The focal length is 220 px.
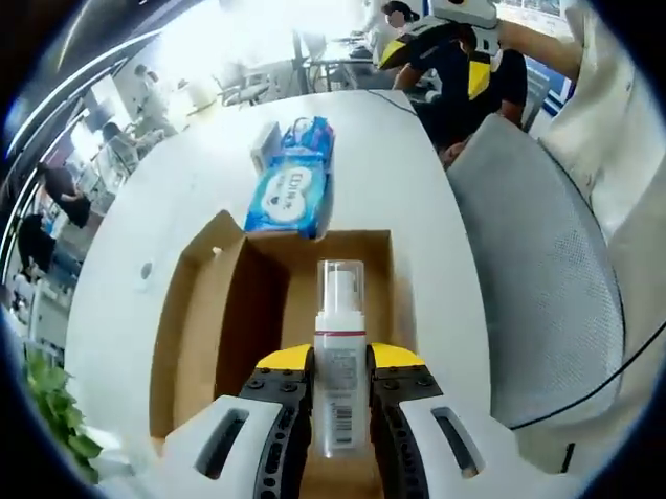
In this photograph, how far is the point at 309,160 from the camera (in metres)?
0.362

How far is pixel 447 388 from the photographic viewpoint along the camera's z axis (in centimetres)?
19.1

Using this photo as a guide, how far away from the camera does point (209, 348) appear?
0.575 ft

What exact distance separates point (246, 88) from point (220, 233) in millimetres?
2839

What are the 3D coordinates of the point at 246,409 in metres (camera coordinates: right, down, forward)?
(-0.027, 0.050, 0.052)

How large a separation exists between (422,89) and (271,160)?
1.537 m

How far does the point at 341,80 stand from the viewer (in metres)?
1.752

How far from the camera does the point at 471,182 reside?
1.023 feet

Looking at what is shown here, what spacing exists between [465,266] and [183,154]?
0.845m

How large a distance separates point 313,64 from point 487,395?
1.064 m

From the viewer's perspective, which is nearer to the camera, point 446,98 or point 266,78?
point 446,98

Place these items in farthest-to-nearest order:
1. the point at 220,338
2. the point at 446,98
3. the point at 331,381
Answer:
the point at 446,98, the point at 220,338, the point at 331,381

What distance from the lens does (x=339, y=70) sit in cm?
167.2

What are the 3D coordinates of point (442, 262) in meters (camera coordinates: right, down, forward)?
(0.148, 0.017, 0.274)

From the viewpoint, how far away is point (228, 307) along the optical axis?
7.49 inches

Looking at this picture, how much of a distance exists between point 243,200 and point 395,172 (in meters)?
0.289

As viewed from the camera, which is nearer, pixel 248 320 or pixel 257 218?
pixel 248 320

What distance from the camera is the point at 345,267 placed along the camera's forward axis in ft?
0.416

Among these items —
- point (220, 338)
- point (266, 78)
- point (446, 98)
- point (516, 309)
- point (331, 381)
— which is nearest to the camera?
point (331, 381)

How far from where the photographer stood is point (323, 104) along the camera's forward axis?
587 millimetres

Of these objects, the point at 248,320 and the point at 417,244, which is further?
the point at 417,244

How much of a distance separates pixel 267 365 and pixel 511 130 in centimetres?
39.8

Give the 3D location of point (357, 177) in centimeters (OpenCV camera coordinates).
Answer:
(4.3, -12.9, 37.9)
